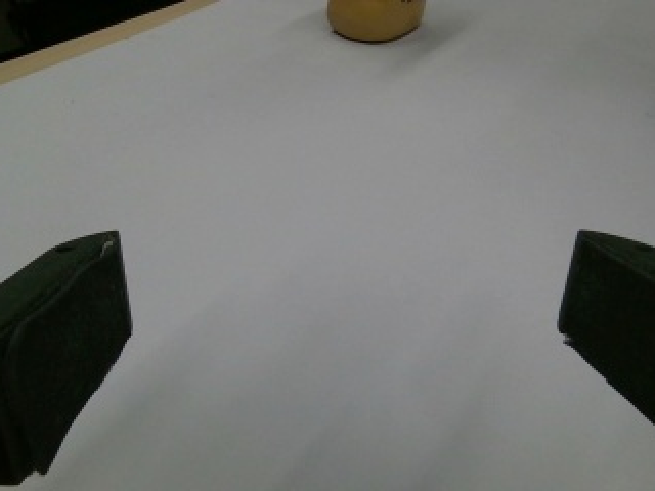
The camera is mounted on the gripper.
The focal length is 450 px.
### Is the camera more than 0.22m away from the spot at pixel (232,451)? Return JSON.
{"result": false}

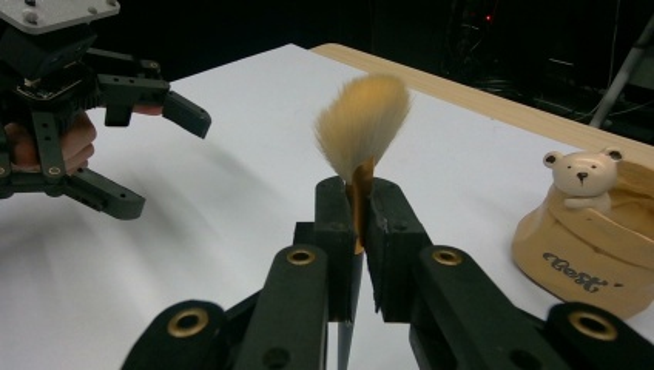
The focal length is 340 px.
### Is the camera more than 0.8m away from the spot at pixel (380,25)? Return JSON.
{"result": true}

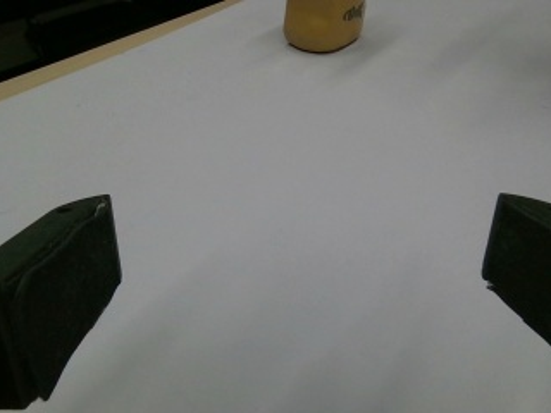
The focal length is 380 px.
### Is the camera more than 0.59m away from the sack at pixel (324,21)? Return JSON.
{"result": false}

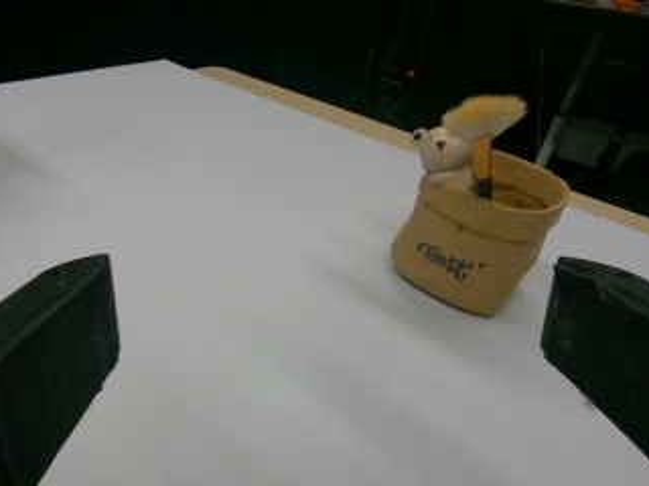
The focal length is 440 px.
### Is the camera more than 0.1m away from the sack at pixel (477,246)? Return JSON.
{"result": true}

